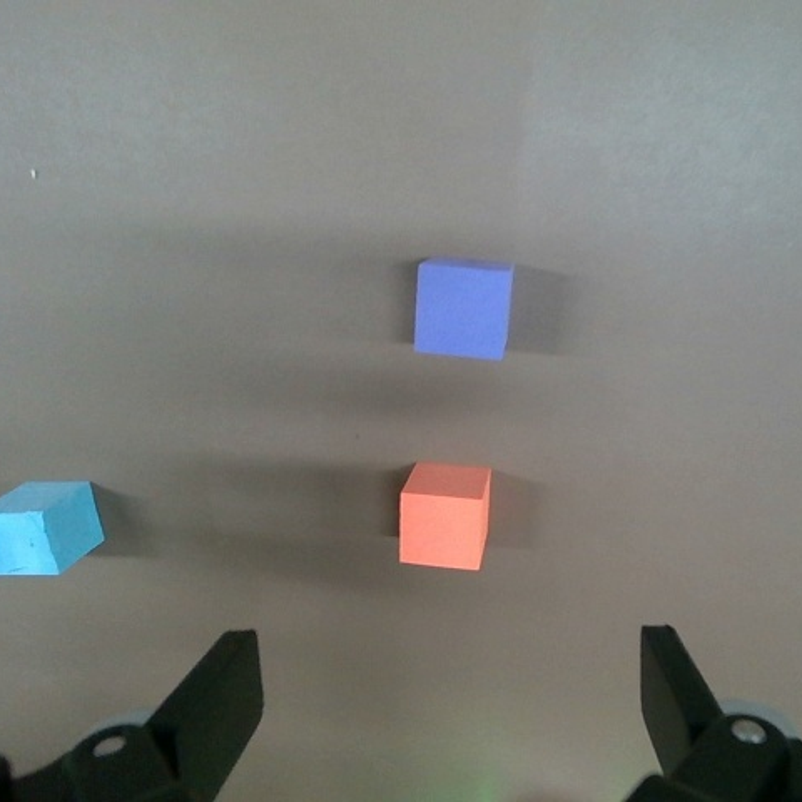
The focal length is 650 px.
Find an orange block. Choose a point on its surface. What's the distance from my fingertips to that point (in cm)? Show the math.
Where the fingertips would meet: pixel (451, 639), depth ≈ 16.4 cm
Orange block: pixel (445, 517), depth ≈ 48.2 cm
Ahead = object depth − fingertip depth = 48.2 − 16.4 = 31.8 cm
Right of the fingertips ≈ -2.5 cm
Down from the fingertips ≈ 2.5 cm
Distance = √(ahead² + right² + down²) = √(31.8² + (-2.5)² + 2.5²) = 32.0 cm
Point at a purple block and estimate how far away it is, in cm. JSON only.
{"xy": [465, 309], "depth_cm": 42.7}
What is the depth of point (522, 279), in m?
0.479
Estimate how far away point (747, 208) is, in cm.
44.7
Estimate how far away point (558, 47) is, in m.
0.427
